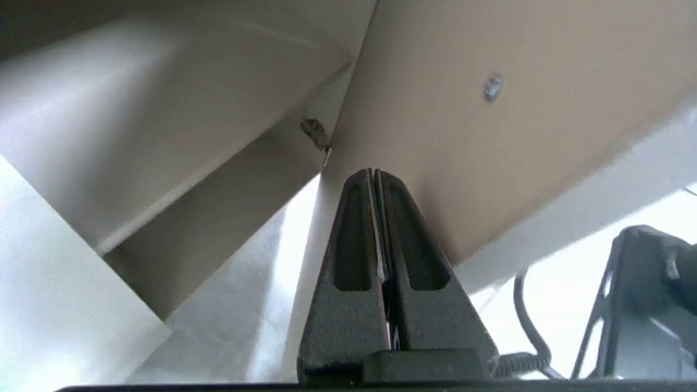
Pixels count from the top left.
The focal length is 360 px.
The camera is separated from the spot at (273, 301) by 27.7 inches.
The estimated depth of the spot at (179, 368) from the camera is 23.5 inches.
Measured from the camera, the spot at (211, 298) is 26.2 inches away.
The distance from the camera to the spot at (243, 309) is 26.6 inches.
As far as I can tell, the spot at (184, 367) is 23.7 inches from the camera.
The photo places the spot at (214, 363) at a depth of 24.4 inches.
